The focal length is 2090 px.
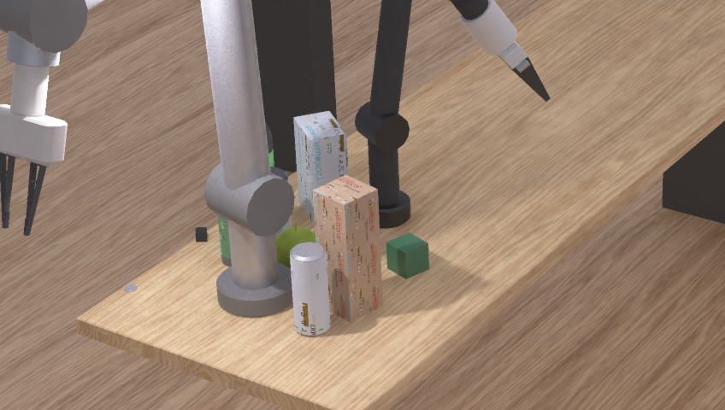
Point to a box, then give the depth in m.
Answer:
[350,245], 3.038 m

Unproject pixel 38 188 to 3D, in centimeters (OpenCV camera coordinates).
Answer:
(-43.1, -2.2, 278.0)

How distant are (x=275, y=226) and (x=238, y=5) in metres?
0.358

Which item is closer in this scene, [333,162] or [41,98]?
[41,98]

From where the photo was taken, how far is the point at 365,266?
3.077 m

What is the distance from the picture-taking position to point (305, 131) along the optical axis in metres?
3.313

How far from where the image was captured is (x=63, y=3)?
2713 millimetres

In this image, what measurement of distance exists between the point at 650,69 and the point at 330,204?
1030 millimetres

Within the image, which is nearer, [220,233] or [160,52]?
[220,233]

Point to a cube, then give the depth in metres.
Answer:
(407, 255), 3.185 metres

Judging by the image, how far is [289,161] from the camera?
510.4 cm

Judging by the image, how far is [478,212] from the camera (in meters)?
3.383

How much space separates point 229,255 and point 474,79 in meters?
0.782

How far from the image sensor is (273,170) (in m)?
3.277

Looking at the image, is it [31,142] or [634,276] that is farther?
[634,276]

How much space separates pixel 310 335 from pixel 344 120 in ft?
7.687

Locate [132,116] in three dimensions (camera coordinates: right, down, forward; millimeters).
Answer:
(-599, -231, 5438)

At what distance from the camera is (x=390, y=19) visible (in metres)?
3.208

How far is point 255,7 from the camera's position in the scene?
16.260 feet
